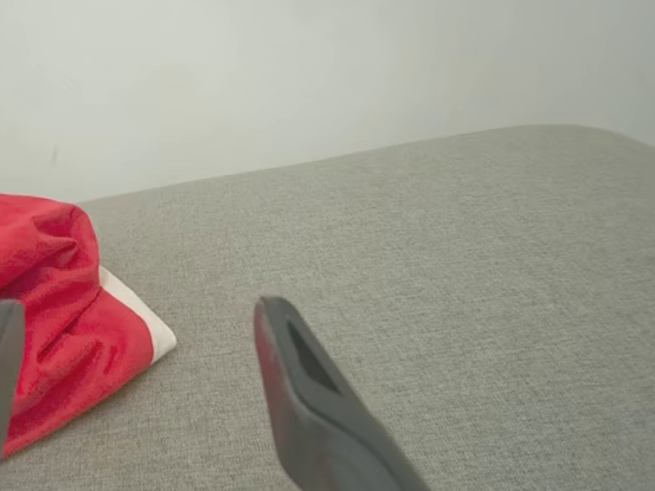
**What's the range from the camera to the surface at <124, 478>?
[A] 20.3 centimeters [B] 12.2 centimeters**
[A]

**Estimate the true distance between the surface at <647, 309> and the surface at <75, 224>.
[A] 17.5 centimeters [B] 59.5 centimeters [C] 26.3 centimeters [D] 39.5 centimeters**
[C]

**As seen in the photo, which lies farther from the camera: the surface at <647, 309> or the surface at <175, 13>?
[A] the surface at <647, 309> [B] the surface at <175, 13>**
[B]

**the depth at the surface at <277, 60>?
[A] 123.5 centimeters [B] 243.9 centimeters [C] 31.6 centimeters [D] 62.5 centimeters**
[D]

